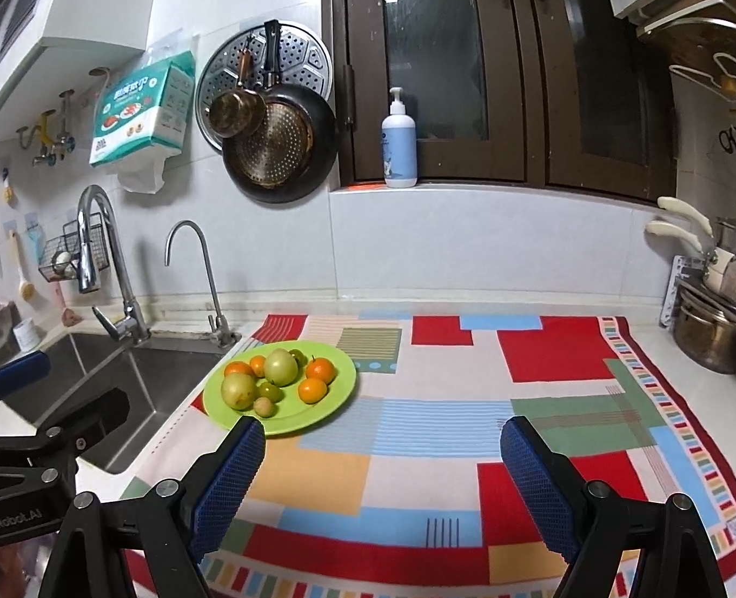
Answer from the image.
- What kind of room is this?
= A kitchen
- For this image, determine the depth of the spot at pixel (545, 405). I need it in meters. A rough figure will do.
= 0.37
- Check whether the distance from the camera to the spot at pixel (591, 510) exceeds 0.12 m. (yes/no)
= no
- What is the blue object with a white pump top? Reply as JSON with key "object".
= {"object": "pump bottle"}
- Estimate depth: the patchwork cloth at pixel (431, 470). I need it in meters. A rough figure will do.
= 0.30
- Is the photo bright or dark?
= Bright and evenly lit
